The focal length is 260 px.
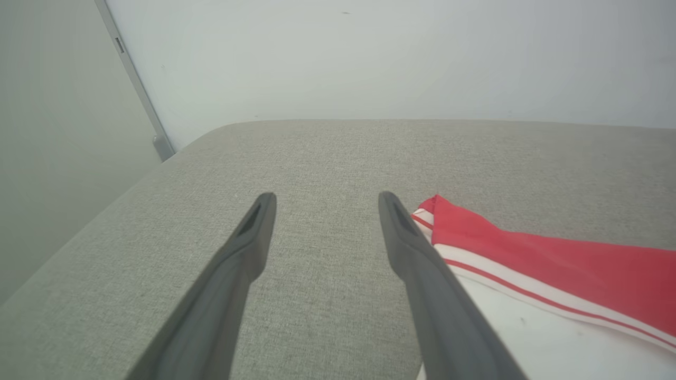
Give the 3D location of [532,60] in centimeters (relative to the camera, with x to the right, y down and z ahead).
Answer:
(41.0, -25.5, 52.7)

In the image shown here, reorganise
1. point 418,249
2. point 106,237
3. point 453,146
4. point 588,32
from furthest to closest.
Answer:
point 588,32 → point 453,146 → point 106,237 → point 418,249

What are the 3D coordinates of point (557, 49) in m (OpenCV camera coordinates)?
(0.449, -0.270, 0.506)

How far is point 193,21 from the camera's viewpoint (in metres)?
0.615

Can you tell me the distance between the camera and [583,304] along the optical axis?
0.516 feet

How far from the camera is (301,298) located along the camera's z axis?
0.645 ft

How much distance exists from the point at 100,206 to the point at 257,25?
2.025ft

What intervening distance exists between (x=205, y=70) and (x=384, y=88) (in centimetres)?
47.9

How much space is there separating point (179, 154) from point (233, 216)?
0.801ft

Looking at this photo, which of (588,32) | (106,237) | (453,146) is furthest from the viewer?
(588,32)

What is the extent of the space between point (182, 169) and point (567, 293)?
448 millimetres

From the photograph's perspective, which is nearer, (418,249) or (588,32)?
(418,249)

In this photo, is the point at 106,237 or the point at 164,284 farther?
the point at 106,237

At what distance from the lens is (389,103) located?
2.089 ft

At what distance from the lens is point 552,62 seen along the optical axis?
52.1 centimetres

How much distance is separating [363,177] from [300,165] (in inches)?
3.52

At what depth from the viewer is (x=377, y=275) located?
0.205m

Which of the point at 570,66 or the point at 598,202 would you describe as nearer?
the point at 598,202

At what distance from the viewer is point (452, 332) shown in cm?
5.7

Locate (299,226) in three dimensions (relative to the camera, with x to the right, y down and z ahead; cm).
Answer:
(-3.7, 4.4, 25.2)

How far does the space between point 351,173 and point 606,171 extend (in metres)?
0.288

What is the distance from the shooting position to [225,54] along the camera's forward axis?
64.8 centimetres

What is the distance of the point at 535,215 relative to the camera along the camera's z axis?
235 millimetres
